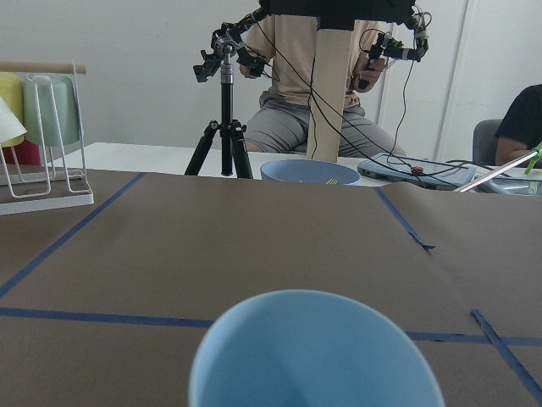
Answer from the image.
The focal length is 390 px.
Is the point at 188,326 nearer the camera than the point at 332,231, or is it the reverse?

The point at 188,326 is the nearer one.

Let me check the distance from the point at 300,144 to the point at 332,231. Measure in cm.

approx 113.5 cm

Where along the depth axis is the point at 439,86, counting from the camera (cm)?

241.6 cm, roughly.

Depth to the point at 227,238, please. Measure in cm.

The camera is 45.4 cm from the point at 227,238.

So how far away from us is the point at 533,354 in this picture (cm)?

Its depth is about 29.4 cm.

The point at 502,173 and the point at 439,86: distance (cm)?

My estimate is 144.0 cm.

